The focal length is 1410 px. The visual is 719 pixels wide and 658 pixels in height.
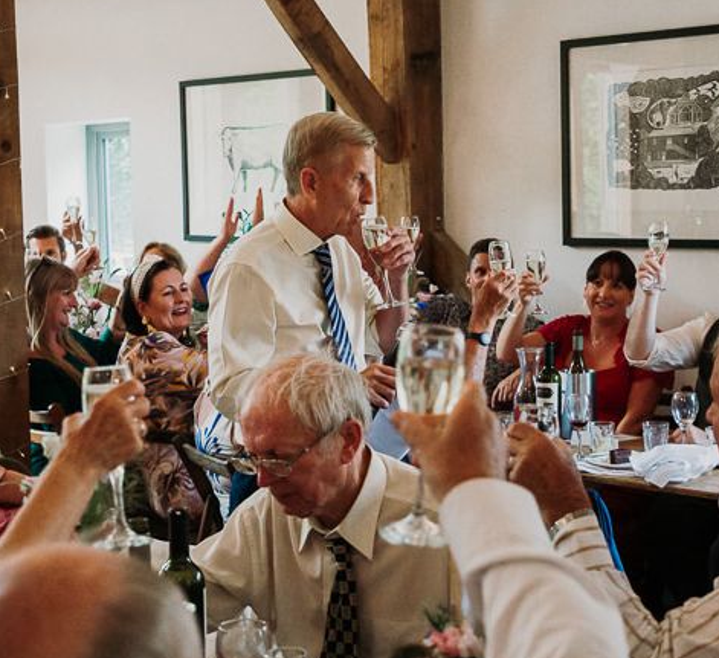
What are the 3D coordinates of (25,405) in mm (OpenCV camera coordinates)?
(-1197, 275, 5123)

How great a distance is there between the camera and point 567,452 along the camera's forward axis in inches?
82.4

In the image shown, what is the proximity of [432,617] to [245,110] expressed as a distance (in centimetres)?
684

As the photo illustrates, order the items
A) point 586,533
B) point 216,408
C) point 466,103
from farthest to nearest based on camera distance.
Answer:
point 466,103 > point 216,408 > point 586,533

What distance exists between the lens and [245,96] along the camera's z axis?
27.5ft

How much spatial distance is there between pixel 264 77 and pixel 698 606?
6.52 meters

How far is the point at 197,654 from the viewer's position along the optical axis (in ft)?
3.60

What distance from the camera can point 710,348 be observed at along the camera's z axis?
17.7 ft

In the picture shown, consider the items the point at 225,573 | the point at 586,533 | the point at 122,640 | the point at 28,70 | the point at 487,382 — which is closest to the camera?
the point at 122,640

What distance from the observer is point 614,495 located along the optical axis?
16.3 feet

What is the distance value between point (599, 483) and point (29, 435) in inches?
81.7

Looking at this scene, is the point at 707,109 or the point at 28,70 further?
the point at 28,70

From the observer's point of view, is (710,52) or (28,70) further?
(28,70)

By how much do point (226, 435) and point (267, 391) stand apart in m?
1.62

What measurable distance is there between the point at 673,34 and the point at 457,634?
16.7ft

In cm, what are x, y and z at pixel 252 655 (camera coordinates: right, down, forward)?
(-16, 49, 212)

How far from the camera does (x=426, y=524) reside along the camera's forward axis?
5.47 feet

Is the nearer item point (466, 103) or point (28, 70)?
point (466, 103)

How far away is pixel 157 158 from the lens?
8964mm

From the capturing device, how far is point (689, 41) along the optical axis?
20.5 feet

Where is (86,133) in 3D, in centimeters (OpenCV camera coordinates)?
(-185, -132, 975)

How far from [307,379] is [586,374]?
2.53m

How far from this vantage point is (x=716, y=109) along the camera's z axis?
618 centimetres
